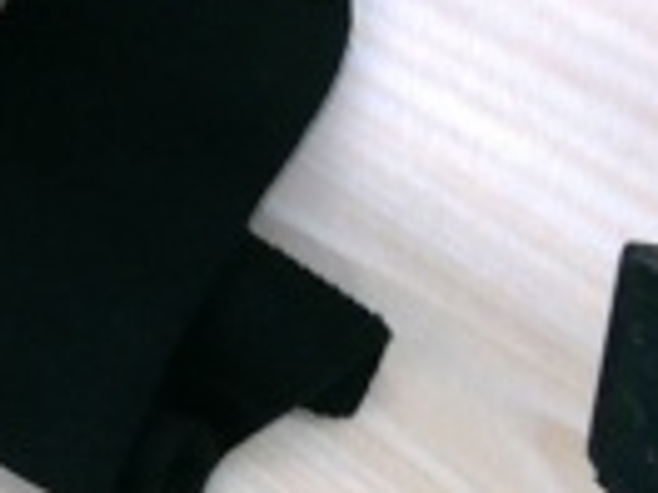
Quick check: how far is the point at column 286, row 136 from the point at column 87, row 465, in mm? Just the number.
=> 86
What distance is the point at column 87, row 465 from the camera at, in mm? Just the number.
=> 234
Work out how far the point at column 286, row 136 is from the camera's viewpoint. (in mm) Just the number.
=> 250
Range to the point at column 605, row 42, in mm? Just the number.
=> 280
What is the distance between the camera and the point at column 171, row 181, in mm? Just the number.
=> 245
